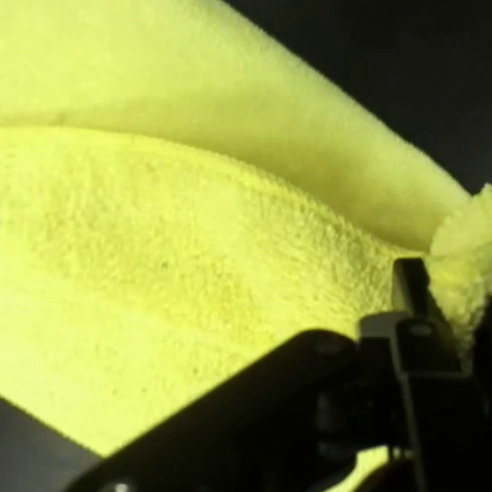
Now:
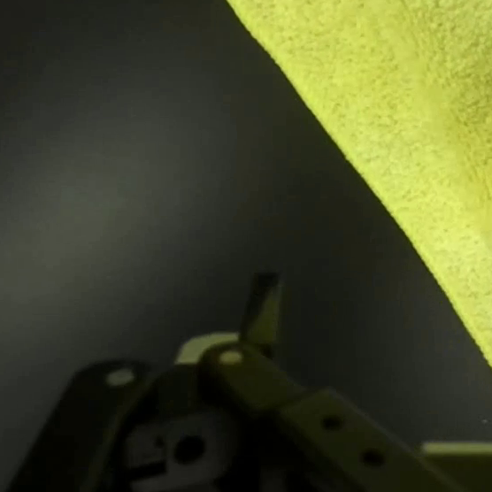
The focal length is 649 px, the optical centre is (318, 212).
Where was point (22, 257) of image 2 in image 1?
out of view
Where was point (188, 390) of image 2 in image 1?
on the gripper
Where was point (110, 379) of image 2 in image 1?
on the gripper
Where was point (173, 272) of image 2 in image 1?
out of view
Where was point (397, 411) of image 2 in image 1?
out of view
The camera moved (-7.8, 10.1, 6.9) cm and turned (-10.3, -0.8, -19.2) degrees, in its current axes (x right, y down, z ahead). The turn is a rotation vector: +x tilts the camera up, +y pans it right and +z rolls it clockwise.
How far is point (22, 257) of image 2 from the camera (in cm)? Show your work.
In image 1: out of view, so can't triangulate
Depth ≈ 26.2 cm
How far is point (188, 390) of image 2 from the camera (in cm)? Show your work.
In image 1: it moves with the camera, so can't triangulate
Depth ≈ 11.5 cm
